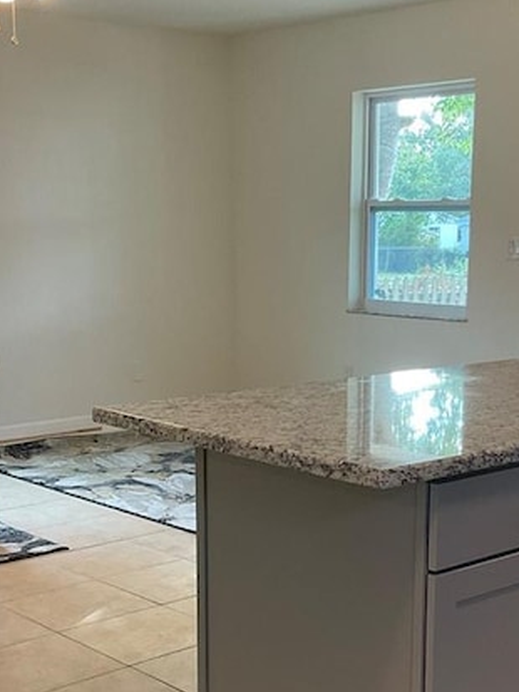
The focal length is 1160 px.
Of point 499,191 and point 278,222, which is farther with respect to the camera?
point 278,222

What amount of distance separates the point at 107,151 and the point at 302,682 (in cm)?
540

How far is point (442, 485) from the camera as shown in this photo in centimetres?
185

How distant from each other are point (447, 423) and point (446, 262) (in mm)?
4442

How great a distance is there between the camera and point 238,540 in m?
2.20

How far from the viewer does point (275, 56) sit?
729cm

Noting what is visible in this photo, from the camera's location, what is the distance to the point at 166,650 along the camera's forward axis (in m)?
3.49

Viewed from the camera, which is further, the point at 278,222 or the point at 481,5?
the point at 278,222

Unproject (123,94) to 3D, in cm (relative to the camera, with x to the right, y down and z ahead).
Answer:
(-81, -149, 714)

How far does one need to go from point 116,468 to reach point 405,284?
201cm

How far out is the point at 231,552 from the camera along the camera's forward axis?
2221mm

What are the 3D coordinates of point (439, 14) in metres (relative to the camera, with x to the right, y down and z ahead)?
(0.95, -1.73, 6.29)

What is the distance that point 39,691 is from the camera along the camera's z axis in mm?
3184

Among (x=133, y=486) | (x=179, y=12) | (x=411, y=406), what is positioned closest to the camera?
(x=411, y=406)

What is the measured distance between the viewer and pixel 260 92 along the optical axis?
24.4 feet

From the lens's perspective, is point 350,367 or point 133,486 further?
point 350,367

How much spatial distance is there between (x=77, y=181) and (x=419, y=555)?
5455 mm

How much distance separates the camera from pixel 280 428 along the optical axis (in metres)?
2.10

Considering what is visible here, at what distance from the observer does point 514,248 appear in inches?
237

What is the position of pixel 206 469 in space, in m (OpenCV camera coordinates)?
(-0.10, 0.24, 2.25)

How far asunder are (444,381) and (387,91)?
4.21 meters

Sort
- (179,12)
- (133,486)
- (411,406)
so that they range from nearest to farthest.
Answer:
(411,406) < (133,486) < (179,12)

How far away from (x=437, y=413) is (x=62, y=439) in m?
4.83
